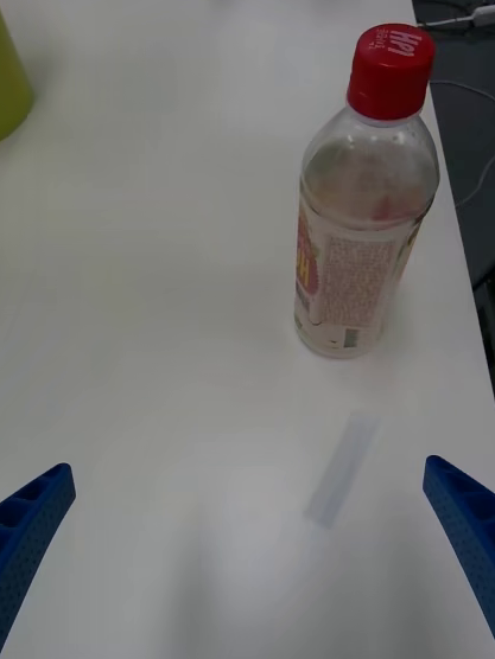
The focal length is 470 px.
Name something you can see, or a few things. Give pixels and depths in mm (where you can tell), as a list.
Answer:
- cable [494, 97]
- plastic bottle [363, 216]: 219 mm

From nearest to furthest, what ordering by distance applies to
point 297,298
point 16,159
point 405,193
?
point 405,193 < point 297,298 < point 16,159

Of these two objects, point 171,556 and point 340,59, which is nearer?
point 171,556

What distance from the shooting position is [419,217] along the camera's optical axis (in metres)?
0.23

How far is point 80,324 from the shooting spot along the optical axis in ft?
1.22

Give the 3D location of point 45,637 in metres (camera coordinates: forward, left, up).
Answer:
(0.268, 0.119, -0.181)

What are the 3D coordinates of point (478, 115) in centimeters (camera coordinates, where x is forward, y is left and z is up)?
(171.4, -85.2, 78.8)

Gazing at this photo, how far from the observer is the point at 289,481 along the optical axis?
0.994 ft

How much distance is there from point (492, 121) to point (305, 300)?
1790 mm

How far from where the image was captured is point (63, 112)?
504mm

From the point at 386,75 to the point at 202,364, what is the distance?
22.8 centimetres

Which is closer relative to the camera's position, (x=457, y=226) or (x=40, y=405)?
(x=40, y=405)

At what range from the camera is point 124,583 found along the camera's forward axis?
0.916ft

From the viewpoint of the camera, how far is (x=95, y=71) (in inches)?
21.06

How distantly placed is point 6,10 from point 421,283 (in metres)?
0.64

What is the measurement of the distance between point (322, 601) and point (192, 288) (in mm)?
241

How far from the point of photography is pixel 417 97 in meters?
0.19

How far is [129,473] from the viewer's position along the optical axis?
12.26 inches
